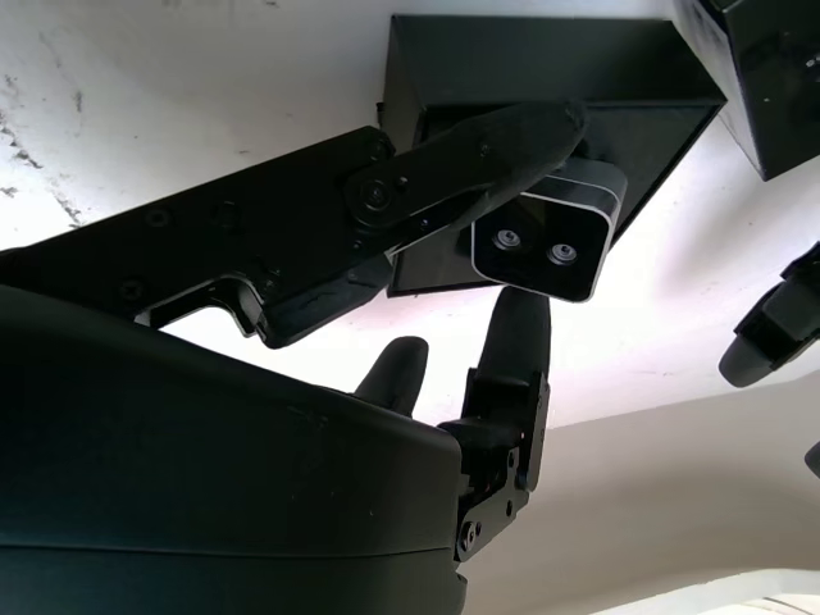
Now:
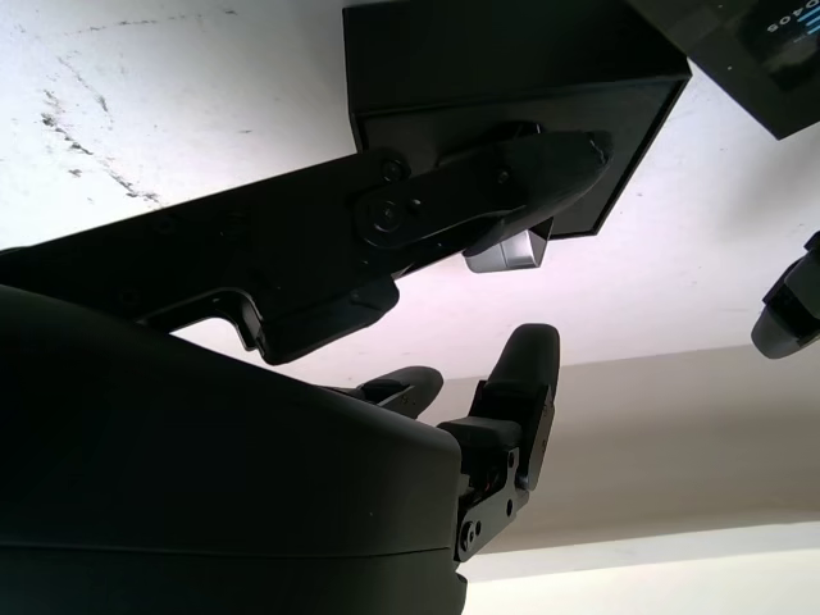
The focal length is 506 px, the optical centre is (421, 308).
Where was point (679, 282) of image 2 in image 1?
[612, 343]
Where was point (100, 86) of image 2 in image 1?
[82, 78]
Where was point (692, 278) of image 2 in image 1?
[623, 339]
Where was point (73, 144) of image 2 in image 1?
[20, 152]
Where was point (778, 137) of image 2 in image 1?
[765, 178]
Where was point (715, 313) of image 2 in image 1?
[633, 375]
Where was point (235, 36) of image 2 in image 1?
[263, 35]
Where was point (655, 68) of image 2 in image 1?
[695, 92]
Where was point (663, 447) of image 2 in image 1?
[581, 520]
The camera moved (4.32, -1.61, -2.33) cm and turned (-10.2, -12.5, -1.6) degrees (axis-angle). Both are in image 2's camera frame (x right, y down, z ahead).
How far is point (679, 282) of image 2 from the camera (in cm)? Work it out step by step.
Same point in image 1: (612, 343)
Lens distortion: small
Without the rotation = (612, 343) rotated by (10.2, 12.5, 1.6) degrees = (753, 259)
Shift in x = 753 - 679 = 74 px
Pixels from centre = 753 - 421 = 332 px
Depth = (focal length · move right - pixels from centre · move ahead) / shift = (506 · 4.32 - 332 · (-2.33)) / 74 = (2185.92 - (-773.56)) / 74 = 2959.48 / 74 = 40.0 cm
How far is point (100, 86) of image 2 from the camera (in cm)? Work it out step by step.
Same point in image 1: (82, 78)
Lens distortion: small
Without the rotation = (82, 78) rotated by (10.2, 12.5, 1.6) degrees = (207, -14)
Shift in x = 207 - 100 = 107 px
Pixels from centre = 207 - 421 = -214 px
Depth = (focal length · move right - pixels from centre · move ahead) / shift = (506 · 4.32 - (-214) · (-2.33)) / 107 = (2185.92 - 498.62) / 107 = 1687.3 / 107 = 15.8 cm
